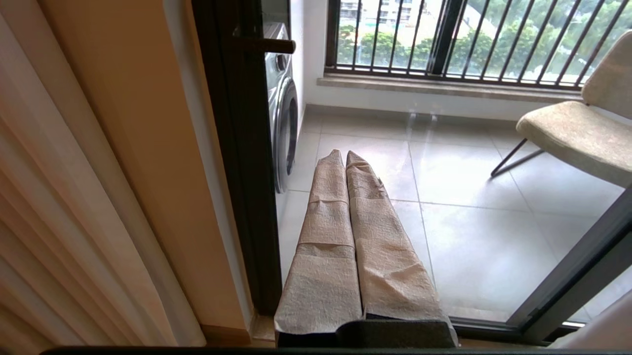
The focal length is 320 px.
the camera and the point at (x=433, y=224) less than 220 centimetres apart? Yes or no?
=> yes
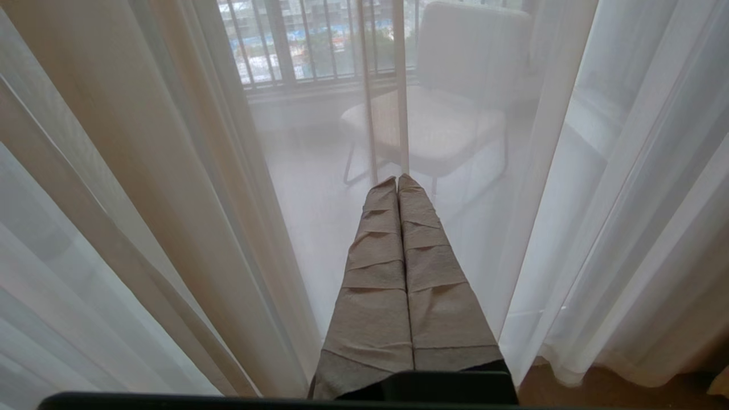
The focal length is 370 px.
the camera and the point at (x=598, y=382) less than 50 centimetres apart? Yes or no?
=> no
